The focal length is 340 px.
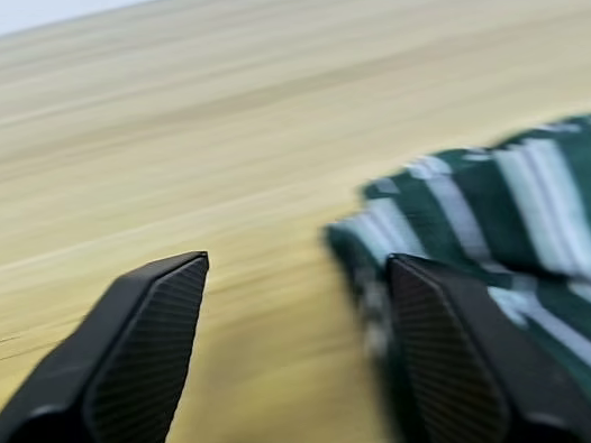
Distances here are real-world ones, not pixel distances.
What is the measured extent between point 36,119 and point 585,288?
36.7cm

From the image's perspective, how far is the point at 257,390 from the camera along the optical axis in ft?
0.359

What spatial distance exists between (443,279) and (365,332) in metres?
0.055

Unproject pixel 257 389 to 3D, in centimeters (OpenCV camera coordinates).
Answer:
(-1.2, 5.5, 11.0)

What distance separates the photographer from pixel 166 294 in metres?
0.073

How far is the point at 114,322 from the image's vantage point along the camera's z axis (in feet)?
0.195

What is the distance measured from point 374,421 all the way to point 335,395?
1.3 cm

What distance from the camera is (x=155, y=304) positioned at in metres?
0.068

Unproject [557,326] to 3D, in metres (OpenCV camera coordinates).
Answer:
(0.079, 0.032, 0.104)

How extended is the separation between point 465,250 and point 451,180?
29 millimetres

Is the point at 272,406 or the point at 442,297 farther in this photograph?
the point at 272,406

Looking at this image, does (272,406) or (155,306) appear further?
(272,406)

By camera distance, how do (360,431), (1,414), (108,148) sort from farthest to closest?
(108,148) → (360,431) → (1,414)

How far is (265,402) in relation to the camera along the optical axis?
107mm

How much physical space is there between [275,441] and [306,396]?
0.015 m

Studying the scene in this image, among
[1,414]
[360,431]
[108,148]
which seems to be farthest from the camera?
[108,148]

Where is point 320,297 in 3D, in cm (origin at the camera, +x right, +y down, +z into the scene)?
(1.0, 3.0, 13.2)

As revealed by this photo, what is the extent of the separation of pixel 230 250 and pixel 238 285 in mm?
21

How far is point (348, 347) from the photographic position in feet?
0.383

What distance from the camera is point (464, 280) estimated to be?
71 mm

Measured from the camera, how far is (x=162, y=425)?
7.0 cm

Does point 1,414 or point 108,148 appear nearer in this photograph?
point 1,414

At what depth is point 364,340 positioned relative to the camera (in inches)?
4.62
